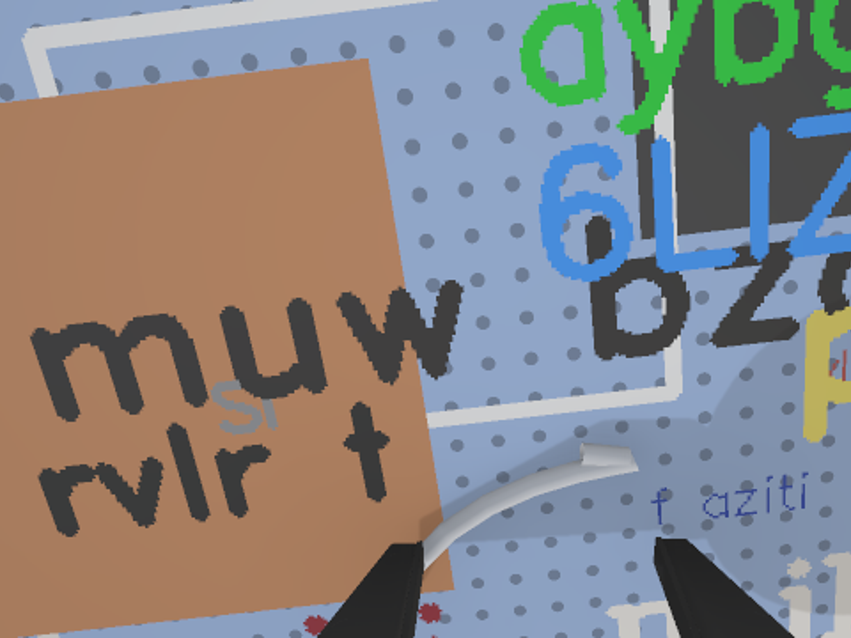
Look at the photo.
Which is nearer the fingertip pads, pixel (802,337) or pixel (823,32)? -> pixel (802,337)
